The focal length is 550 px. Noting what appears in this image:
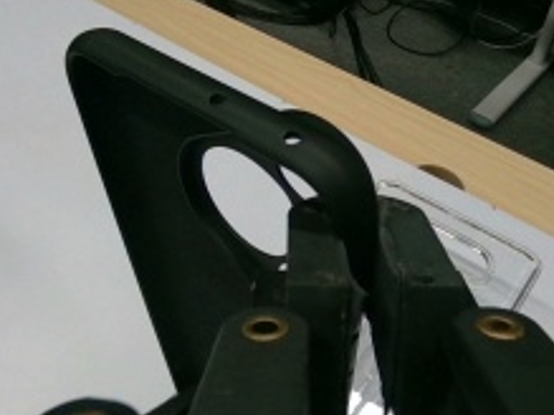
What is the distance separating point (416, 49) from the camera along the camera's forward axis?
171.1cm

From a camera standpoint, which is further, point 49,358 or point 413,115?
point 413,115

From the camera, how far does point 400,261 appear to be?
83mm

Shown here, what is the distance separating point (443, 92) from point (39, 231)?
1394 millimetres

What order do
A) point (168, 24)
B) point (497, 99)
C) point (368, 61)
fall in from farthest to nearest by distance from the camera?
point (368, 61) > point (497, 99) > point (168, 24)

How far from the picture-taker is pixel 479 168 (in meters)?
0.46

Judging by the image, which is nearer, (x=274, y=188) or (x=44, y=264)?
(x=44, y=264)

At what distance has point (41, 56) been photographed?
0.53 m

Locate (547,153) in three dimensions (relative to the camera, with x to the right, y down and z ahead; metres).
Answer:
(0.713, -0.143, 1.407)

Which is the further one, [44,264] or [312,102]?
[312,102]

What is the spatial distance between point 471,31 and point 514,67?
21.2 cm

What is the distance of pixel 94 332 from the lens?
1.100 ft

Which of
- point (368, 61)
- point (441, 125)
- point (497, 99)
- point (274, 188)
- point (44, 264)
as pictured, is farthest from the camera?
point (368, 61)

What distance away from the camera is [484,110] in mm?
1474

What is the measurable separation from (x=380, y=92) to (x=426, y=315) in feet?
1.57

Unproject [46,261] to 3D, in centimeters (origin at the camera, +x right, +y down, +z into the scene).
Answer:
(-15.2, 3.6, 37.0)

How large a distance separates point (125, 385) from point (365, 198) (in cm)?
26.1

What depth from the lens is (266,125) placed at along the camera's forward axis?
95 mm

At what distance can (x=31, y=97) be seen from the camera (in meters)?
0.49

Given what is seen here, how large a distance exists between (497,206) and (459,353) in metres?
0.40

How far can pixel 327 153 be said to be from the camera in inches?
3.69

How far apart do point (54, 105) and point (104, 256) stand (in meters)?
0.18

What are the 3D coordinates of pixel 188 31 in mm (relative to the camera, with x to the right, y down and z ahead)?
(-95, -190, 600)
